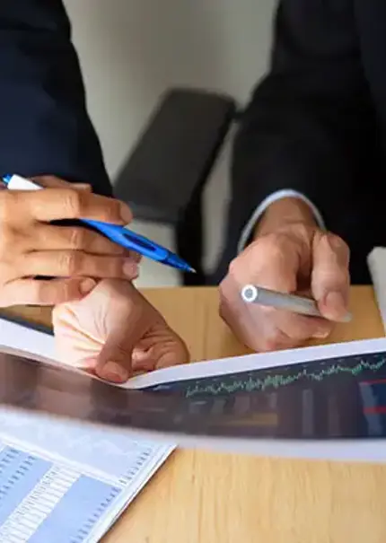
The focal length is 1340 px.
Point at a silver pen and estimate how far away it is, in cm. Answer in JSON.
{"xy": [283, 301], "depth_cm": 91.6}
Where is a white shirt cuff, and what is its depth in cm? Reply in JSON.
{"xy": [267, 203], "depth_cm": 110.2}
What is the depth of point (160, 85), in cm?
151.8
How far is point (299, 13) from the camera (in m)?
1.191
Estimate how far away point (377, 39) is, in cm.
113.7
